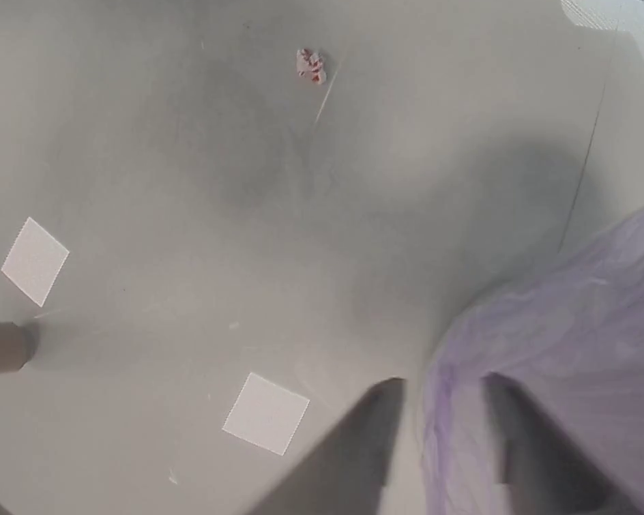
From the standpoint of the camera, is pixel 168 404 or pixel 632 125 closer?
pixel 168 404

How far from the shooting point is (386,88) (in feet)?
0.773

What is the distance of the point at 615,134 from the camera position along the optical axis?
263 millimetres

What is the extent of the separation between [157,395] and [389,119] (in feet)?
0.773

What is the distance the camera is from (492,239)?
0.785 feet

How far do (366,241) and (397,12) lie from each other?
189mm

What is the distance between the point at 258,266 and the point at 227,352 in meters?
0.055

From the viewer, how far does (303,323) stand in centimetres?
22.4

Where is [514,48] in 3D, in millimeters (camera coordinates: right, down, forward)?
(166, -190, 252)

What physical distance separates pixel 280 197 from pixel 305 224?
0.91 inches

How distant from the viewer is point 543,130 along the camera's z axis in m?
0.251

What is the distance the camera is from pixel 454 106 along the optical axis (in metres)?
0.241

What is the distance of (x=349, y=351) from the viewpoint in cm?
22.6

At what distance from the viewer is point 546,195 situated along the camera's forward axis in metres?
0.248

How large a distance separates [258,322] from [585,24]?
1.464ft

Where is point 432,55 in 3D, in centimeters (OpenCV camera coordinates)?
(8.1, -16.0, 24.2)

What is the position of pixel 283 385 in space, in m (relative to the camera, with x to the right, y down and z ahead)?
(-0.026, 0.078, 0.222)

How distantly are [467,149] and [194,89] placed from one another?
0.654 ft

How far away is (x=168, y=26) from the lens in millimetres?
222
